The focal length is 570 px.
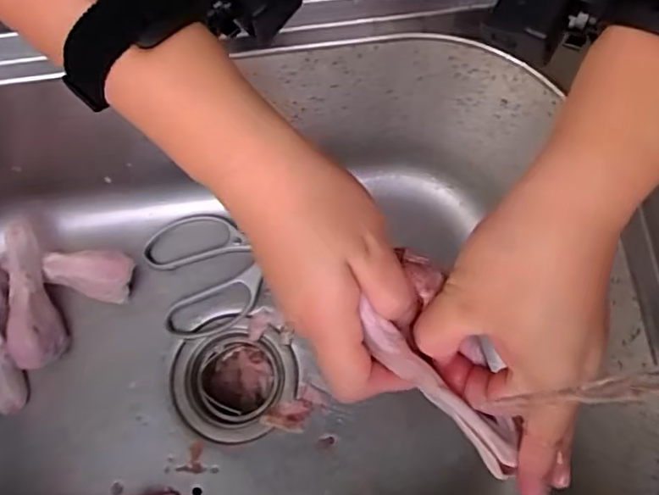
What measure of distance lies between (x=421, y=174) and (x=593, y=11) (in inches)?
12.00

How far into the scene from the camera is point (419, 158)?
0.513m

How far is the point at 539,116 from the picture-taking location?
38.9cm

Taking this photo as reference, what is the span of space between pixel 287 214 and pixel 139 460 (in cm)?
35.1

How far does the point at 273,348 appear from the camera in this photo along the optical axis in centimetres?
51.7

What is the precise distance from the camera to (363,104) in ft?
1.441

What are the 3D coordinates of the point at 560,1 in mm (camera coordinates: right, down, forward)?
(93, -99, 230)

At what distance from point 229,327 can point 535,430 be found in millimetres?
315

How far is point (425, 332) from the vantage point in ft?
0.839

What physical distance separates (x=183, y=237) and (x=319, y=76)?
0.696ft

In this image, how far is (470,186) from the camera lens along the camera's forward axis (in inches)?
20.39

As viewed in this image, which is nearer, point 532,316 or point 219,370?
point 532,316

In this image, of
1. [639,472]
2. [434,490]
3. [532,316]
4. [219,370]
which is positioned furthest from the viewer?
[219,370]

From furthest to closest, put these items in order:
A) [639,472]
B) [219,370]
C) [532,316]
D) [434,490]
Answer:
[219,370] > [434,490] > [639,472] > [532,316]

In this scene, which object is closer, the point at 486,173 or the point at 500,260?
the point at 500,260

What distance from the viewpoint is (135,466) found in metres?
0.486

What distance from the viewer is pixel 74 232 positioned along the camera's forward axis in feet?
1.763

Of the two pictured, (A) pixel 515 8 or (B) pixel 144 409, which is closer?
(A) pixel 515 8

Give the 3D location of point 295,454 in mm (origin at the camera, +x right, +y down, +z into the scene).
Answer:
(-29, 176, 484)

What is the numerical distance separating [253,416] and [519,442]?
284 millimetres

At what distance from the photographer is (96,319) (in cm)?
51.7

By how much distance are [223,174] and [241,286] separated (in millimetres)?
287

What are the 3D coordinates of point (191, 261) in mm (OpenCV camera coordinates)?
(-127, 13, 523)
